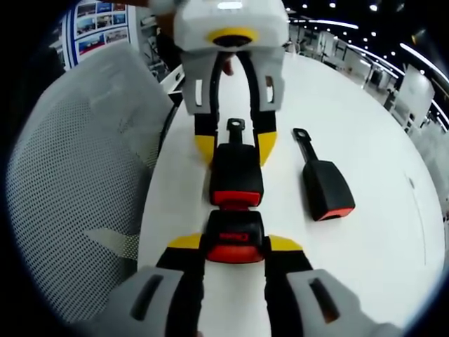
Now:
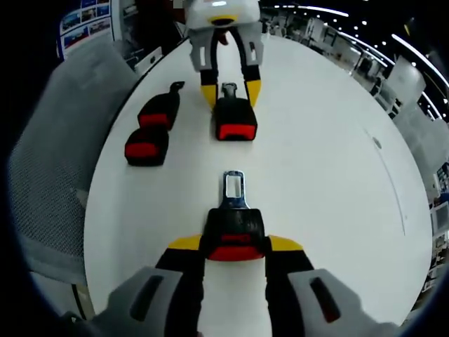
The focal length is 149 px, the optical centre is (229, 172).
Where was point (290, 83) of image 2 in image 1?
[345, 125]
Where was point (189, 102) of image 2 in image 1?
hidden
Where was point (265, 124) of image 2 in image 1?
hidden
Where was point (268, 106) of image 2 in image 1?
[341, 164]
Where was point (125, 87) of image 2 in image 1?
[159, 115]
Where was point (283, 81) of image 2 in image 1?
[338, 122]
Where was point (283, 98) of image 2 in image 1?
[348, 150]
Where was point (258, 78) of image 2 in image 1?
moved
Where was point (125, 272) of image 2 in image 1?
out of view
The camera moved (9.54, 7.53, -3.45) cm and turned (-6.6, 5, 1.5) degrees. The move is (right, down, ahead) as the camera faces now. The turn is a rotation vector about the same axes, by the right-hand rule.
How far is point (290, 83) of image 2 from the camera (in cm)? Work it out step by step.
Same point in image 1: (345, 125)
Lens distortion: too large to triangulate
Depth: about 30.5 cm
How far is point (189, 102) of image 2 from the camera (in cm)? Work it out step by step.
Same point in image 1: hidden, so can't triangulate
Depth: about 22.6 cm
